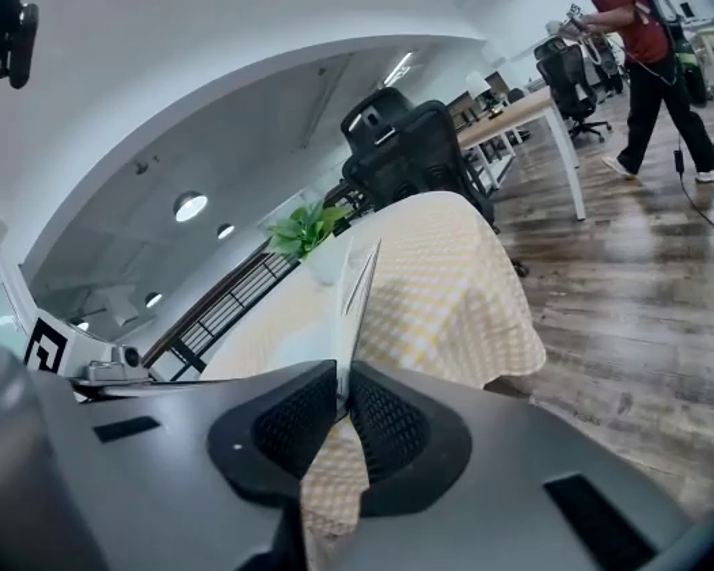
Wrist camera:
How distant is point (383, 105) from point (460, 370), in cm? Around 85.8 cm.
what is distance of point (468, 343) to the camera
Report lengths in cm. Around 21.1 cm.
camera to point (177, 137) longer than camera to point (391, 299)? Answer yes or no. Yes.
Point (460, 370) closer than point (265, 114)? Answer yes or no. Yes.
Quick one: point (517, 338) or point (383, 105), which is farther out from the camera? Point (383, 105).
